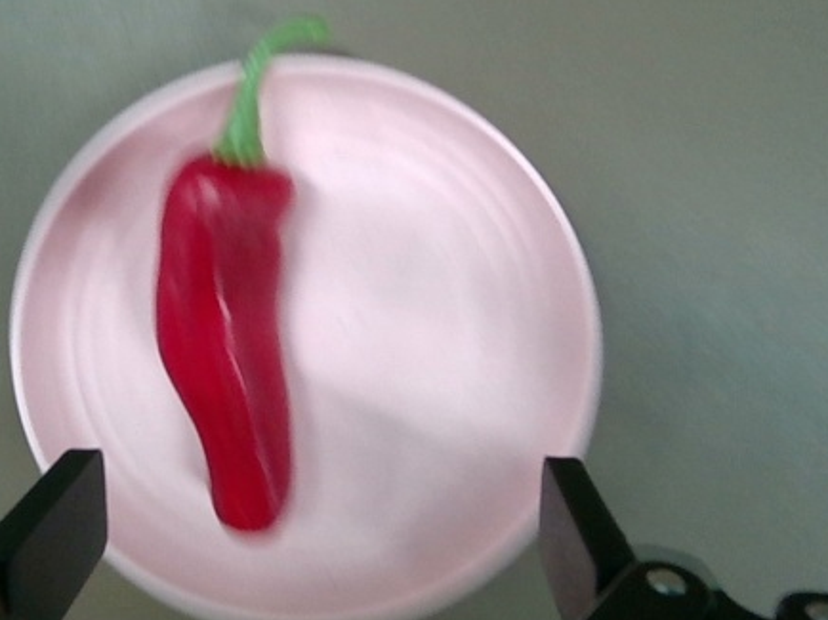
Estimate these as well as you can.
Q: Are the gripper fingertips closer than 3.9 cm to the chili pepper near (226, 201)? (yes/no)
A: no
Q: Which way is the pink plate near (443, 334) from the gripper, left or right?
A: right
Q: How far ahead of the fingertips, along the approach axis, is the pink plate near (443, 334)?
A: 10.5 cm
